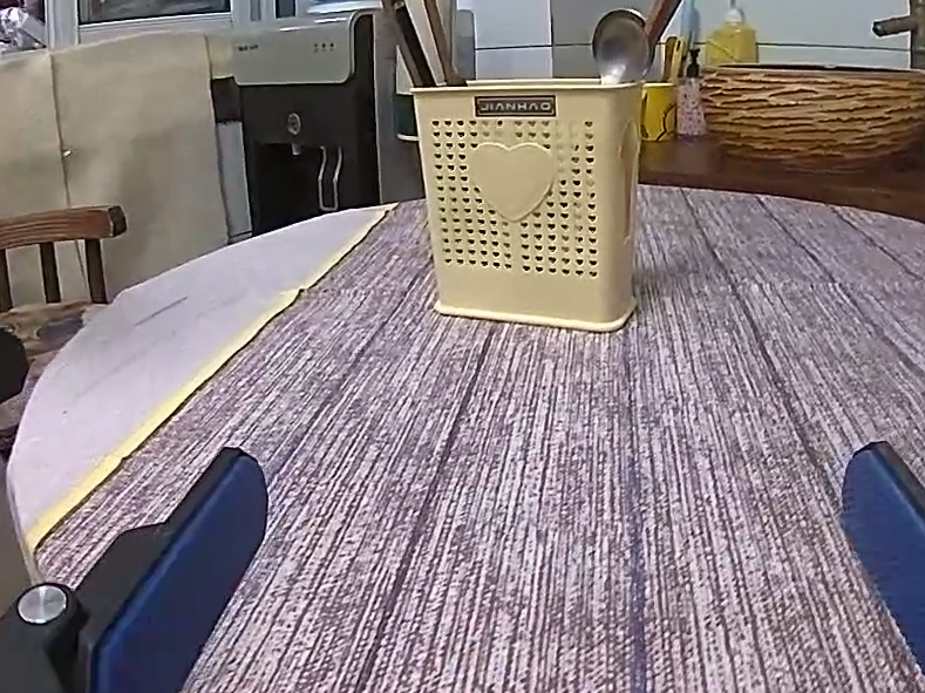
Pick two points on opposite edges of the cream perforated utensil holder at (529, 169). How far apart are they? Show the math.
Physical size ≈ 13.5 cm
Opposite edges: (426, 199), (633, 206)
Size in pixels = sqrt((633 - 426)^2 + (206 - 199)^2) = 207 px
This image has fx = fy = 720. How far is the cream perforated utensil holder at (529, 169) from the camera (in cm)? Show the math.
Depth = focal length * physical size / size in pixels = 720 * 13.5 / 207 = 47.0 cm
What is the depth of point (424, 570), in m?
0.241
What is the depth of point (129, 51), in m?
0.996
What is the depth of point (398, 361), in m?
0.418
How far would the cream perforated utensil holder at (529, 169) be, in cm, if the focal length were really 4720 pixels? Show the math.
Depth = focal length * physical size / size in pixels = 4720 * 13.5 / 207 = 307.8 cm
